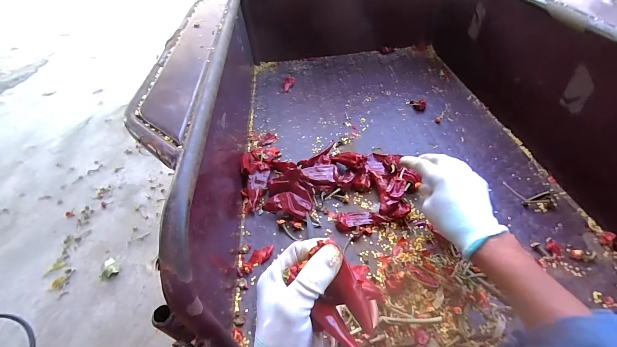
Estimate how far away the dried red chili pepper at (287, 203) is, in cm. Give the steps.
Opposite edges: (268, 199), (311, 209)
Real span: about 7.5 cm
Span in the image = sqrt((311 - 268)^2 + (209 - 199)^2) = 44 px
Focal length: about 290 px
Depth = focal length * real span / span in the image = 290 * 7.5 / 44 = 49.4 cm
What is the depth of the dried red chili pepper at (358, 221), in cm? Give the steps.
Opposite edges: (334, 222), (389, 220)
Real span: about 8.8 cm
Span in the image = sqrt((389 - 334)^2 + (222 - 220)^2) = 55 px
Depth = focal length * real span / span in the image = 290 * 8.8 / 55 = 46.4 cm
